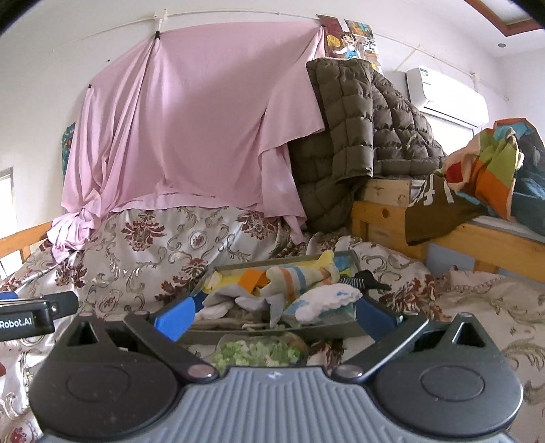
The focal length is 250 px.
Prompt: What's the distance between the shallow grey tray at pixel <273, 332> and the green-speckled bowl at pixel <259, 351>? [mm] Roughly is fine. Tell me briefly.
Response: About 47 millimetres apart.

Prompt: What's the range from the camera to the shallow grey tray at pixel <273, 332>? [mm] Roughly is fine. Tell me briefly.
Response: Roughly 363 millimetres from the viewpoint.

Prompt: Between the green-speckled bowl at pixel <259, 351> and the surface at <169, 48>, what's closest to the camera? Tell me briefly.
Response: The green-speckled bowl at pixel <259, 351>, it seems.

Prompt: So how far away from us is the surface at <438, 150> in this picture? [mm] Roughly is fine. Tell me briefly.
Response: It's about 736 millimetres away.

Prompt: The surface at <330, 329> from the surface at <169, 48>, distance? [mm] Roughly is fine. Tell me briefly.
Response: Just about 1431 millimetres.

